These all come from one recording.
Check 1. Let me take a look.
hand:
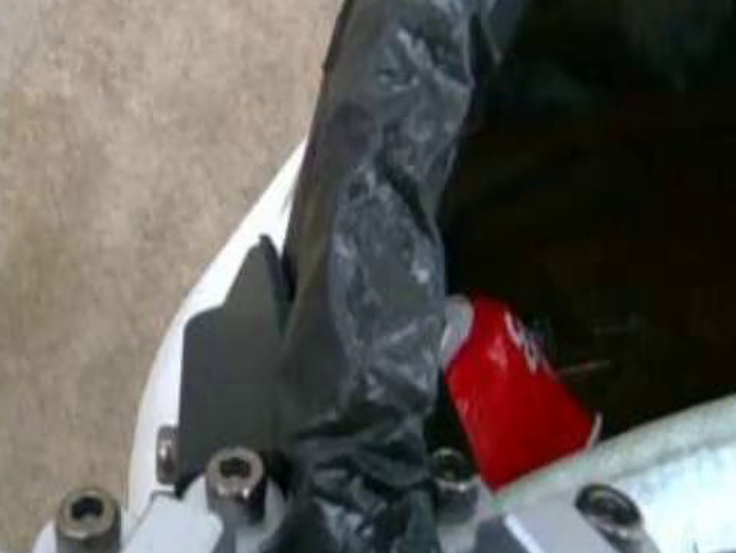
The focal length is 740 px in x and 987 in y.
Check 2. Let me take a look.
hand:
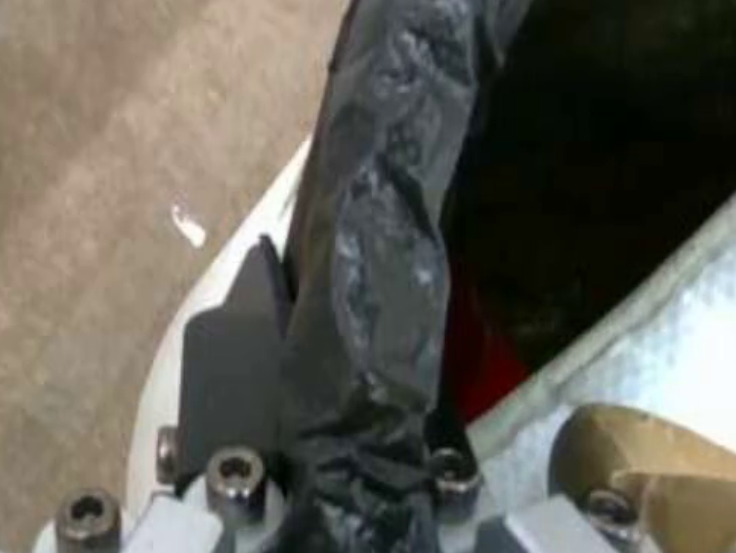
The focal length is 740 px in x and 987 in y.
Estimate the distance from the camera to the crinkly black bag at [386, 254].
102 millimeters
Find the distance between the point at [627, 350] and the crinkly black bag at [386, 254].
99 millimeters
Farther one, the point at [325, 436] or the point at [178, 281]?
The point at [178, 281]
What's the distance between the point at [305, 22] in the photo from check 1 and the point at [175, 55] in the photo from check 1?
155 millimeters
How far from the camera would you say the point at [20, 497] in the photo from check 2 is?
434 millimeters
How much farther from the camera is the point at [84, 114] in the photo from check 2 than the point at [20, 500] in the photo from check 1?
133 millimeters
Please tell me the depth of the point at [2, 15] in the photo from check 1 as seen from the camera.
581 millimeters
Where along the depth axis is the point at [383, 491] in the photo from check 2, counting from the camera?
91 millimeters
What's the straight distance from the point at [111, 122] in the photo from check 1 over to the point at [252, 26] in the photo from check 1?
182 millimeters
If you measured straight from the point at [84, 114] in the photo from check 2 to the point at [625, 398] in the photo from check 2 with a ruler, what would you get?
501 millimeters
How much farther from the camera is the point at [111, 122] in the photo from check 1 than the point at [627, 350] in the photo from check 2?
411 millimeters
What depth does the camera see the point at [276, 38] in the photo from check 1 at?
728 millimeters
